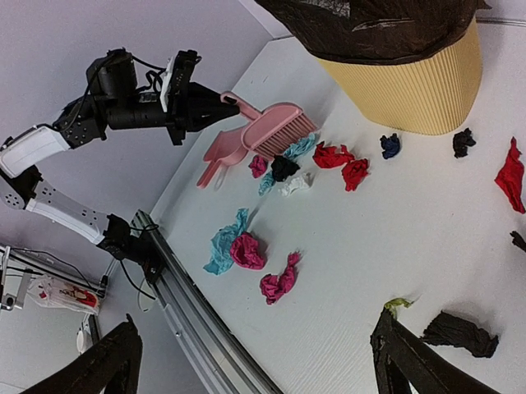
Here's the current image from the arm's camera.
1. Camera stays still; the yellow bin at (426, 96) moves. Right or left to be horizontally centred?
Left.
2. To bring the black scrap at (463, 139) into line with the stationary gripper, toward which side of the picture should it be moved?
Left.
